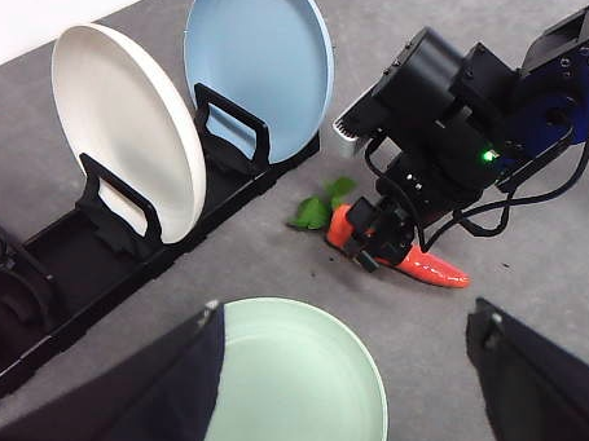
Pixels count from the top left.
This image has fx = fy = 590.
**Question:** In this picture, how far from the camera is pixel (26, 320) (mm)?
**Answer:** 530 millimeters

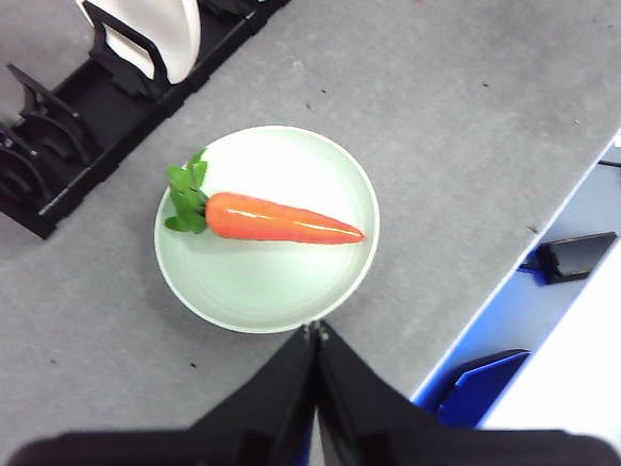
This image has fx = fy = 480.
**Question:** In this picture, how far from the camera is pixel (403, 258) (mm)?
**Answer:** 434 millimeters

